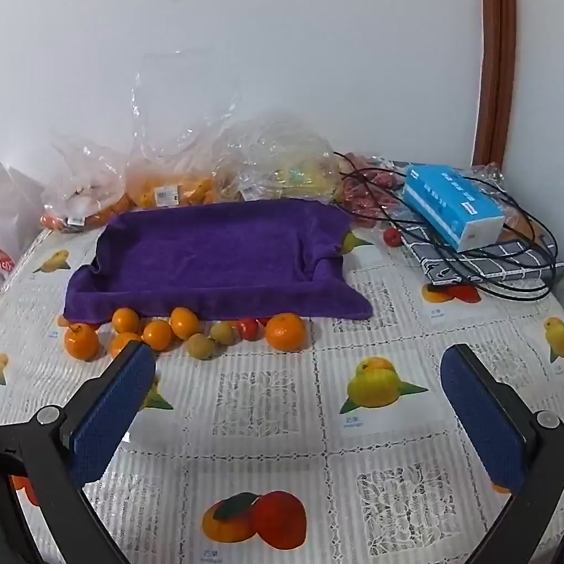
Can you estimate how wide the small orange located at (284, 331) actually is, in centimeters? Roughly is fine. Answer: 4 centimeters or so.
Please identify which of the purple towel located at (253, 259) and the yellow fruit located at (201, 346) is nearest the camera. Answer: the yellow fruit
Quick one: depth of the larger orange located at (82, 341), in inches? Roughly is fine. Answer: The larger orange located at (82, 341) sits about 12 inches away.
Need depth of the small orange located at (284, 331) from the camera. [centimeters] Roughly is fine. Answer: Somewhere near 33 centimeters.
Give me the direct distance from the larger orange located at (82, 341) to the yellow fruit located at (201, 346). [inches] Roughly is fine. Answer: 6 inches or so.
